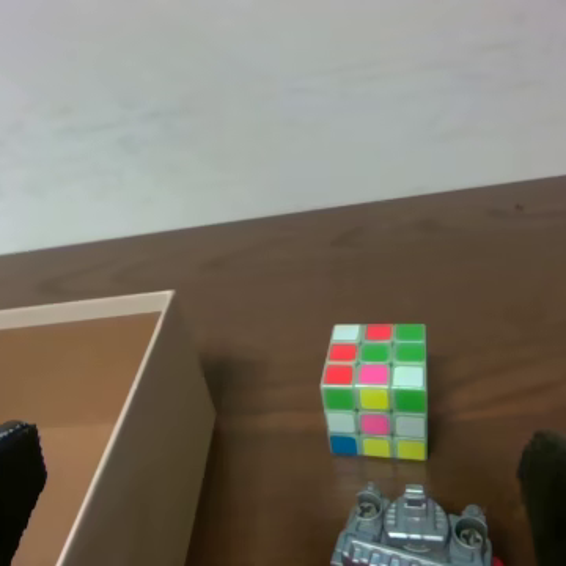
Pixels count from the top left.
Q1. How far away is the colourful puzzle cube at (x=376, y=390) from the hand's fingertips?
[1] 33.1 centimeters
[2] 17.9 centimeters
[3] 9.7 centimeters
A1. [2] 17.9 centimeters

